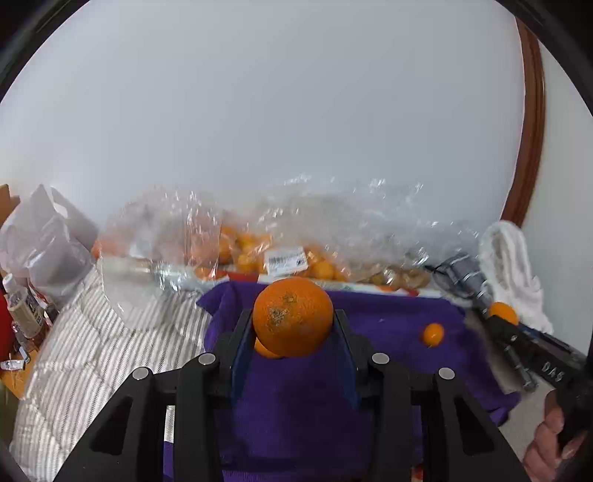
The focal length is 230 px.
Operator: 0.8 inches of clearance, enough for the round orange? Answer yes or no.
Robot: no
